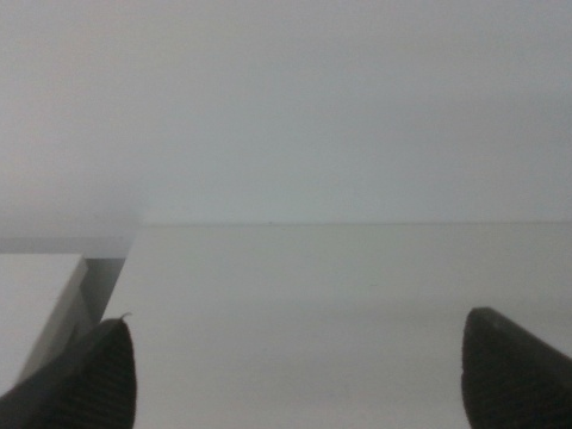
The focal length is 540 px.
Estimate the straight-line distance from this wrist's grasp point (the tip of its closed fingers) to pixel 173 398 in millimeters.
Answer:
421

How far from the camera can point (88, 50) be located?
23.64 inches

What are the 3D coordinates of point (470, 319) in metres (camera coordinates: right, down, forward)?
(0.039, 0.022, 0.116)

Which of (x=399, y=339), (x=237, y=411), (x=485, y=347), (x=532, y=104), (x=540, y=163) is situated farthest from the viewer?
(x=540, y=163)

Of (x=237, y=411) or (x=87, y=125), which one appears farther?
(x=87, y=125)

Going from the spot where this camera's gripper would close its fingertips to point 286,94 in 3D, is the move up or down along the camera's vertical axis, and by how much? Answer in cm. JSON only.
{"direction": "up", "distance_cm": 17.0}

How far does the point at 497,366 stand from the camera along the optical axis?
102 millimetres

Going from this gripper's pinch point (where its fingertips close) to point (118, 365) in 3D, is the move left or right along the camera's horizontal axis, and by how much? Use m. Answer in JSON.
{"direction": "left", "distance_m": 0.036}

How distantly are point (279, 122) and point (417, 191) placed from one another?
0.202 meters

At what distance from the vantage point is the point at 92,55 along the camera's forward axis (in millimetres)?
604

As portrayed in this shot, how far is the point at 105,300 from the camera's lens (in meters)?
0.701

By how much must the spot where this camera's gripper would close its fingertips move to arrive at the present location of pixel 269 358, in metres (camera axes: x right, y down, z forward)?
(-0.019, 0.112, 0.419)

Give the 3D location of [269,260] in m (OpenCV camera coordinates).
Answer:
(-0.020, 0.057, 0.664)

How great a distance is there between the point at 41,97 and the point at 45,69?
0.115 ft

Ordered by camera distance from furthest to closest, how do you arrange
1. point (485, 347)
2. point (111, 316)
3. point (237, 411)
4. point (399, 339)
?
point (111, 316), point (399, 339), point (237, 411), point (485, 347)

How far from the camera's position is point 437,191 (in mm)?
697

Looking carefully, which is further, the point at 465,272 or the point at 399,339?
the point at 465,272

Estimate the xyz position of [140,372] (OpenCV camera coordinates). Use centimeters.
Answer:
(-14.3, 15.5, 52.9)

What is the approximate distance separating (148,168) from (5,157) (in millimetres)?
177

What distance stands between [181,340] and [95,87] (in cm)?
30.5

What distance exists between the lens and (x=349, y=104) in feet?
2.072

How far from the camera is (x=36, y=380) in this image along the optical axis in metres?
0.090

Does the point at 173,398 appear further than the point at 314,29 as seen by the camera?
No

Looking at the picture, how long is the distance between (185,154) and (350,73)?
224mm

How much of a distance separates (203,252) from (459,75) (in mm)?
369

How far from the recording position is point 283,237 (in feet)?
2.305

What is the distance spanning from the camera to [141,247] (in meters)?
0.693
